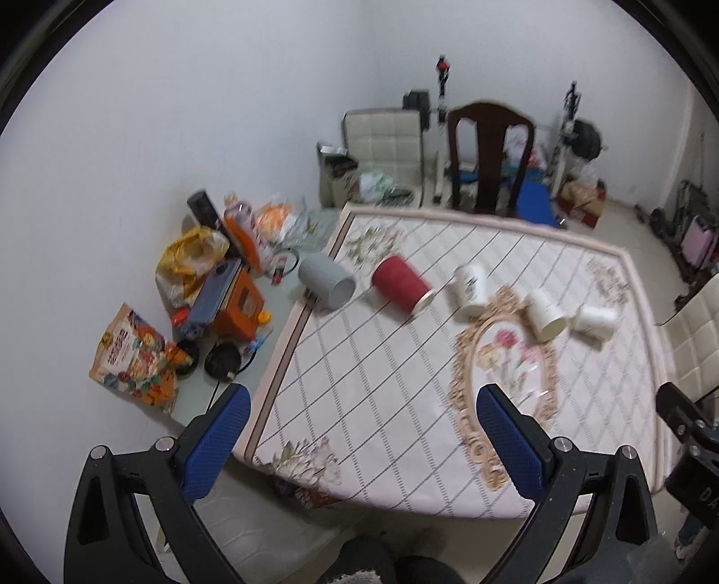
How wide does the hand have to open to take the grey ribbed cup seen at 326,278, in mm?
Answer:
77 millimeters
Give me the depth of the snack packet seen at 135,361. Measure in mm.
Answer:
400 millimeters
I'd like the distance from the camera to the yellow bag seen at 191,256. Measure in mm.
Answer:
508 millimeters
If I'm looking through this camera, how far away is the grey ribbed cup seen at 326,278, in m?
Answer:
0.529 meters
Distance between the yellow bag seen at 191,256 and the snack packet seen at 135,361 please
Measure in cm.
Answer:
25.3 centimeters
